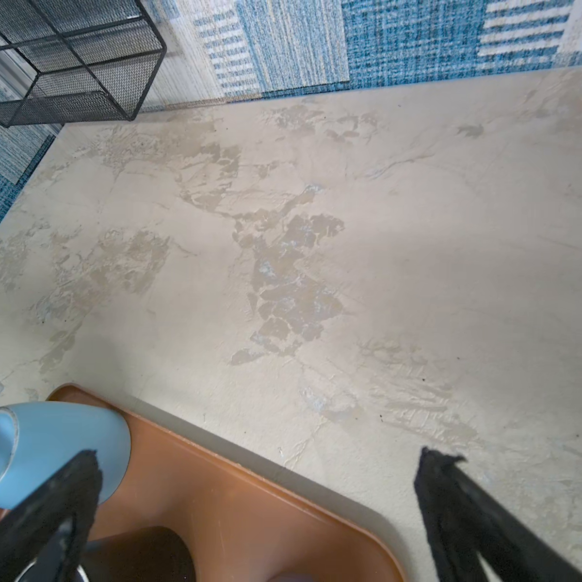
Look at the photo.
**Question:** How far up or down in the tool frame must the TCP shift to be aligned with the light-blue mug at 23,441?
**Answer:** 0.115 m down

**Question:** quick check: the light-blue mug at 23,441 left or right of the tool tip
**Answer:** left

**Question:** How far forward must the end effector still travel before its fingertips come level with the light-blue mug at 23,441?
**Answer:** 0.107 m

